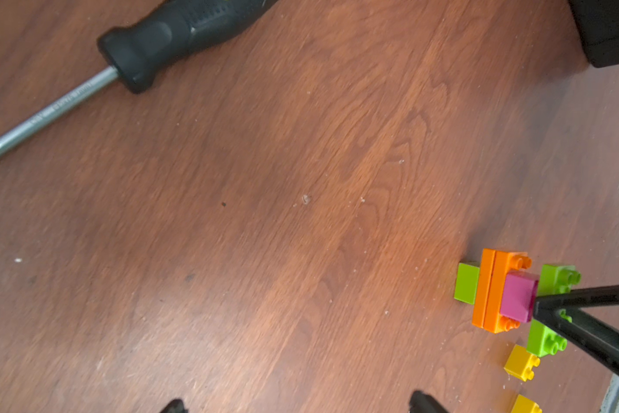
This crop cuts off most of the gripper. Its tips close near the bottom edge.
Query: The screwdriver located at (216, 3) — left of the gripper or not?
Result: Yes.
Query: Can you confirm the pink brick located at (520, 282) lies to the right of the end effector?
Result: Yes.
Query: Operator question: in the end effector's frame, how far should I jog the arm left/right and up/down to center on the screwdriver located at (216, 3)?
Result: You'd move 0.037 metres left and 0.114 metres up.
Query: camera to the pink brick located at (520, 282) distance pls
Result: 0.237 metres, roughly.
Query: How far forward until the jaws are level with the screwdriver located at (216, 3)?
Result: That'd be 0.086 metres.
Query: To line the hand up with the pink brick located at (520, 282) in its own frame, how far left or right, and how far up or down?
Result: Move 0.175 metres right and 0.049 metres down.
